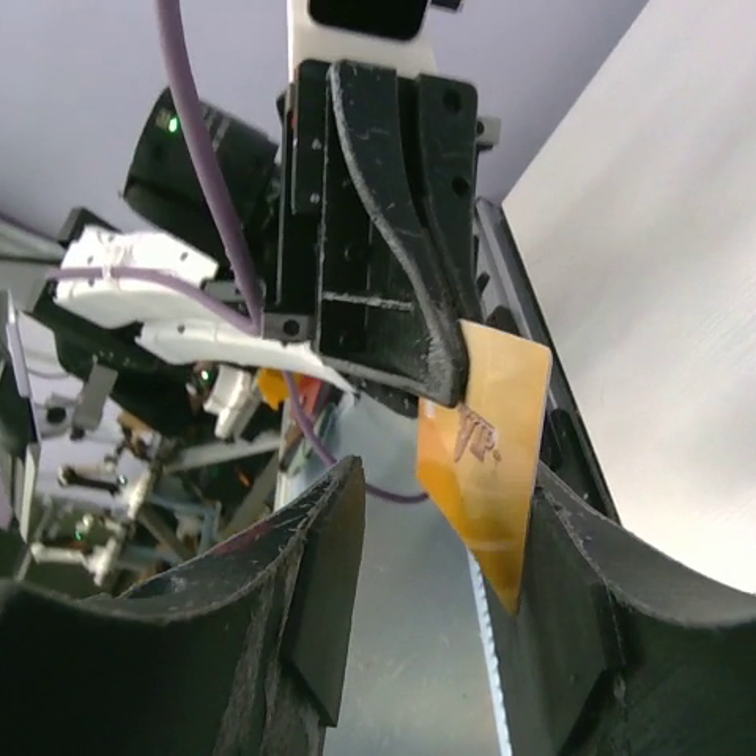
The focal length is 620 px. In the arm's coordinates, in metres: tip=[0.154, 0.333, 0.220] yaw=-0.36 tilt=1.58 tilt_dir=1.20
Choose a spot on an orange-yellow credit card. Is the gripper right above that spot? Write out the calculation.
Orange-yellow credit card: pixel (478, 448)
Going straight down, the gripper lands at: (460, 475)
Offset right in the image: about 0.010 m
Offset up in the image: about 0.001 m
Image right, in the arm's axes = (cos(yaw), sin(yaw)) = (cos(-0.36), sin(-0.36)) = (0.936, -0.352)
Image up, in the arm's axes = (-sin(yaw), cos(yaw)) = (0.352, 0.936)
Move = offset right * image right + offset up * image up = 0.010 * (0.936, -0.352) + 0.001 * (0.352, 0.936) = (0.010, -0.003) m
New position = tip + move = (0.154, 0.333) + (0.010, -0.003) = (0.164, 0.330) m
Length of the move = sqrt(0.010^2 + (-0.003)^2) = 0.010 m
Lined up (within 0.02 m)? 0.010 < 0.02, so yes
